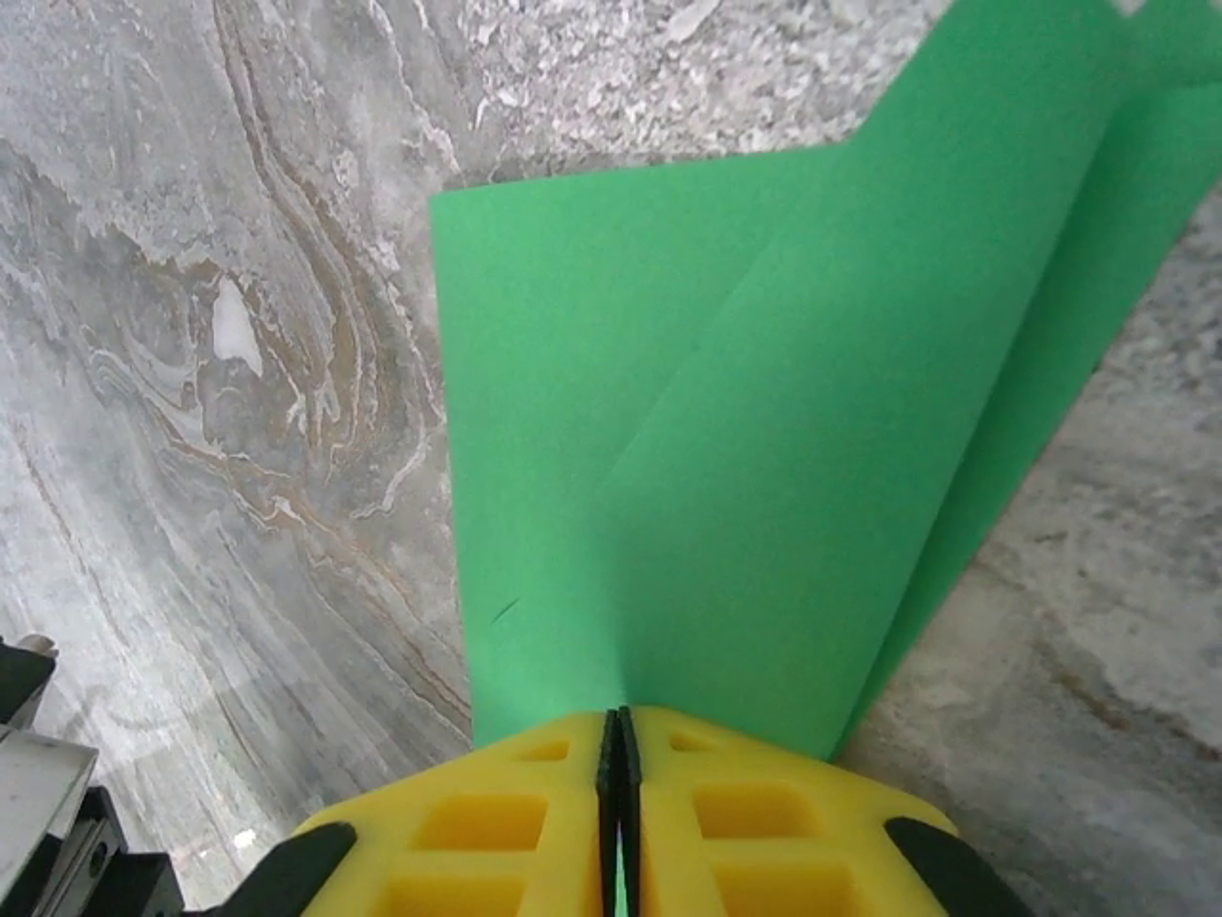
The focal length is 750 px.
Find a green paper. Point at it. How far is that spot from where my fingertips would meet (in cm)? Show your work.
Where the fingertips would meet: at (621, 741), depth ≈ 9.3 cm
Green paper: at (757, 390), depth ≈ 7.4 cm
Ahead = object depth - fingertip depth = 7.4 - 9.3 = -1.9 cm
Right of the fingertips ≈ 1.3 cm
Down from the fingertips ≈ -4.2 cm
Distance = √(ahead² + right² + down²) = √((-1.9)² + 1.3² + (-4.2)²) = 4.8 cm
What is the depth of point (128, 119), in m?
0.162
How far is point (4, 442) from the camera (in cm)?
31.9
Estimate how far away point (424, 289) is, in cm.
10.6
